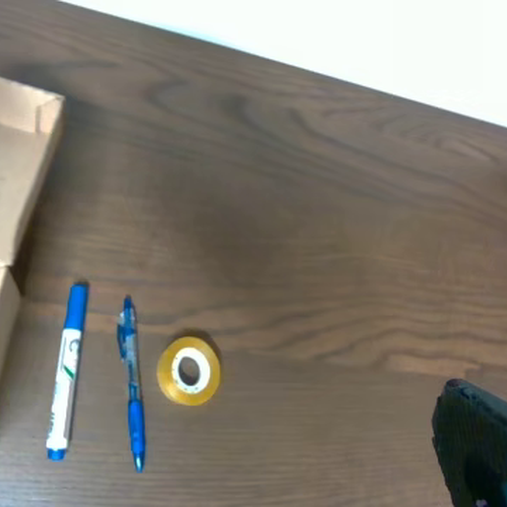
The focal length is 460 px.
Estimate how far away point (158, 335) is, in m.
0.415
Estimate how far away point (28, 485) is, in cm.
35.2
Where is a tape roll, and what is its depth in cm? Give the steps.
Pixel: (189, 393)
Endpoints: (188, 337), (188, 404)
Size in pixels = 404 − 337 = 67 px
Actual size ≈ 5.7 cm
Distance = focal length × actual size ÷ size in pixels = 460 × 5.7 ÷ 67 = 39.1 cm
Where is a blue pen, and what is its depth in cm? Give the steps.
Pixel: (76, 311)
Endpoints: (55, 460), (78, 284)
Size in pixels = √((78 − 55)² + (460 − 284)²) = 177 px
Actual size ≈ 14.2 cm
Distance = focal length × actual size ÷ size in pixels = 460 × 14.2 ÷ 177 = 36.9 cm
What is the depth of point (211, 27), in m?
0.518
